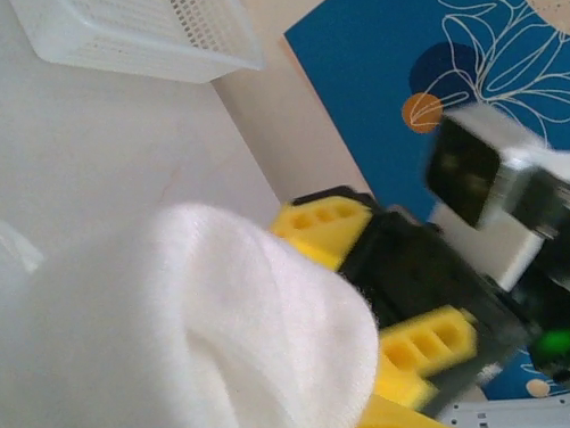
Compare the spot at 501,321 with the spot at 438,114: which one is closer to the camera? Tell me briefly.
The spot at 501,321, by the look of it.
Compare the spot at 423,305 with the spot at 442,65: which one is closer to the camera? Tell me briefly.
The spot at 423,305, by the look of it.
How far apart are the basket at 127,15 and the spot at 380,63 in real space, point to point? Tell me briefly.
Around 14.7 in, point to point.
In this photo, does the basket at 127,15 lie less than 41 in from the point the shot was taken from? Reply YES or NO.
YES
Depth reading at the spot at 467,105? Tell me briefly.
It's about 26.0 in away.
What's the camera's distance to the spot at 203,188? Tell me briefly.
24.0 in.
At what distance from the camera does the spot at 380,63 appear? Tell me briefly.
Roughly 27.4 in from the viewpoint.
